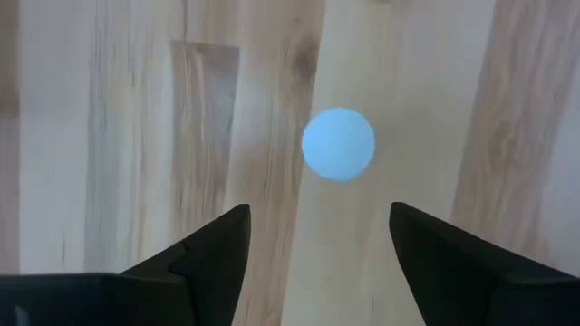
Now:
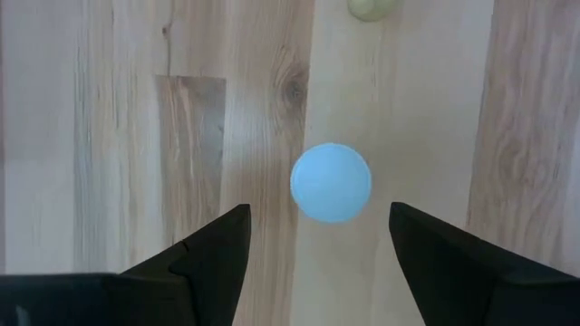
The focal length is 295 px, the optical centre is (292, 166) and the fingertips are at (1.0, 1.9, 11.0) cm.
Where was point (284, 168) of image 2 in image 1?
[290, 137]
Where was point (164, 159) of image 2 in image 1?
[176, 121]
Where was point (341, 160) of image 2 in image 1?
[348, 123]
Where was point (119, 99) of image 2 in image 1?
[134, 60]
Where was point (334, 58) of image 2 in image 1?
[345, 34]
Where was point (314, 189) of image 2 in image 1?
[321, 151]
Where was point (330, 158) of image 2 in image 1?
[338, 121]
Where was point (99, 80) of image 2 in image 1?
[115, 40]
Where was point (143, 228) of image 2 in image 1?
[153, 187]
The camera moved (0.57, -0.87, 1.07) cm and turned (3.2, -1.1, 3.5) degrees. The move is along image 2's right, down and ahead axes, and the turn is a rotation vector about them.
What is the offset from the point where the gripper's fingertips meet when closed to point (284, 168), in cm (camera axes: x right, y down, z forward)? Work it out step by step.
Match in image 1: (290, 137)
Lens distortion: small, but there's too little parallax to triangulate reliably
Depth by eye ≈ 15.8 cm
Right of the camera = (x − centre x) × depth ÷ focal length = (284 − 292) × 15.8 ÷ 295 = -0.4 cm
Down from the camera = (y − centre y) × depth ÷ focal length = (168 − 166) × 15.8 ÷ 295 = 0.1 cm
Offset = (right, down, depth) − fingertips = (-0.4, 0.1, 15.8) − (1.0, 1.9, 11.0) = (-1.4, -1.8, 4.8) cm
Is that point where the fingertips would close? no
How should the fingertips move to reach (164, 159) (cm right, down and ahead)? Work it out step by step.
Match in image 1: (176, 121)
Lens distortion: small
Corrected for the turn = (176, 121) rotated by (-3.2, 1.1, -3.5) degrees = (181, 145)
Disparity in x = 181 − 164 = 17 px
Pixels from centre = 181 − 292 = -111 px
Depth = (focal length × move right − pixels from centre × move ahead) ÷ disparity = (295 × 0.57 − (-111) × 1.07) ÷ 17 = (168.15 − (-118.77)) ÷ 17 = 286.92 ÷ 17 = 16.9 cm
Right of the camera = (x − centre x) × depth ÷ focal length = (164 − 292) × 16.9 ÷ 295 = -7.3 cm
Down from the camera = (y − centre y) × depth ÷ focal length = (159 − 166) × 16.9 ÷ 295 = -0.4 cm
Offset = (right, down, depth) − fingertips = (-7.3, -0.4, 16.9) − (1.0, 1.9, 11.0) = (-8.3, -2.3, 5.9) cm
Is that point where the fingertips would close? no
